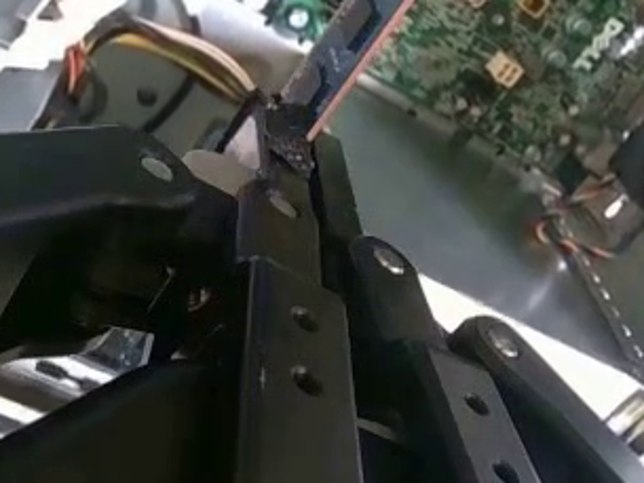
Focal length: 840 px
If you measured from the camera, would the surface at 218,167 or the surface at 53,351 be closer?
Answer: the surface at 53,351
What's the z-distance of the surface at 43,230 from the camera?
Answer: around 91 millimeters
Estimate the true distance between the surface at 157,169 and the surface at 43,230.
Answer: around 24 millimeters
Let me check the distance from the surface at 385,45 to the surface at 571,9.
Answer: around 82 millimeters
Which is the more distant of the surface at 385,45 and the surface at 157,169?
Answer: the surface at 385,45
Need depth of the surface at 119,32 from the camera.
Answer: around 357 millimeters
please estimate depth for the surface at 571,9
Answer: around 370 millimeters
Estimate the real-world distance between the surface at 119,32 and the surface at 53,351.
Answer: around 279 millimeters
